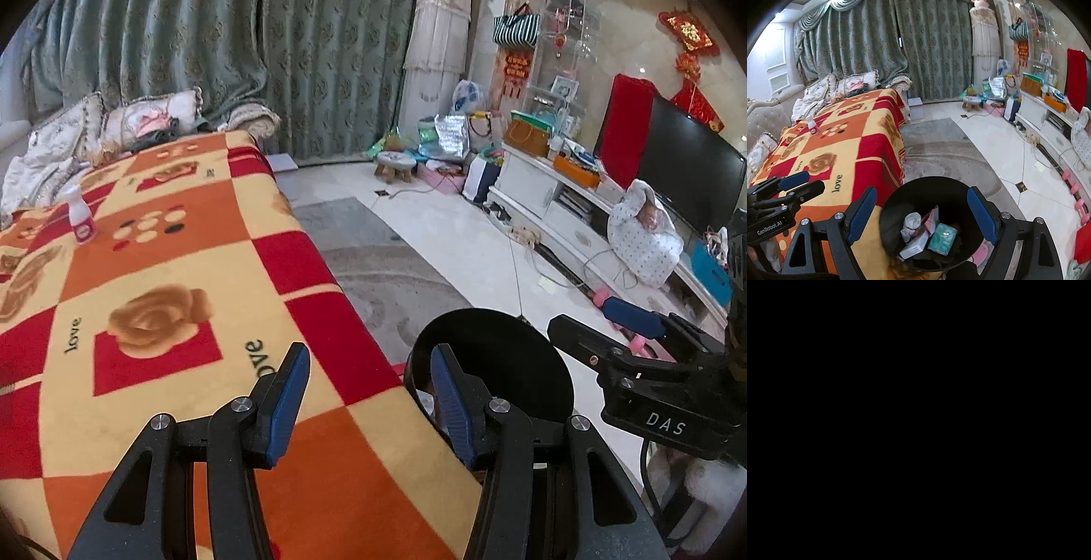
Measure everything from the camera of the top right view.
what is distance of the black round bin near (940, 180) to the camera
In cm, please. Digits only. 29.4
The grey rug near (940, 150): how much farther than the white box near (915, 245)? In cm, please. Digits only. 89.2
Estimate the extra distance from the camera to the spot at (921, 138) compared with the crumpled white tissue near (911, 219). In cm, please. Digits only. 94.4
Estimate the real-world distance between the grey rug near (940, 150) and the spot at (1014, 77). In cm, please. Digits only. 150.7
